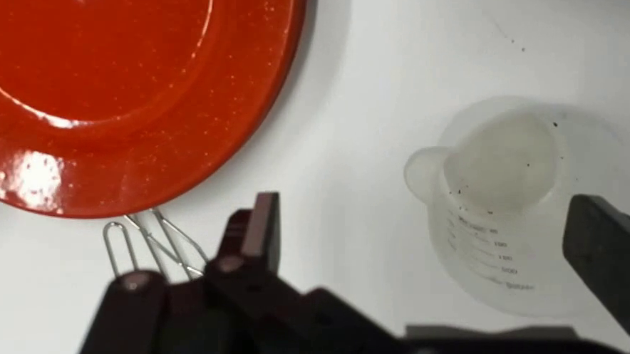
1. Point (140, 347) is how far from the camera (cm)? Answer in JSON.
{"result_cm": 9}
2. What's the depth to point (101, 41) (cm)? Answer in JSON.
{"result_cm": 28}
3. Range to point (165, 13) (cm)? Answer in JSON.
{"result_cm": 27}
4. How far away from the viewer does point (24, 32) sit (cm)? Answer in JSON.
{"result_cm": 29}
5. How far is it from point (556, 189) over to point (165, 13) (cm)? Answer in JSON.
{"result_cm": 22}
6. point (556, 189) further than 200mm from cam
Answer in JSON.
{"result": true}
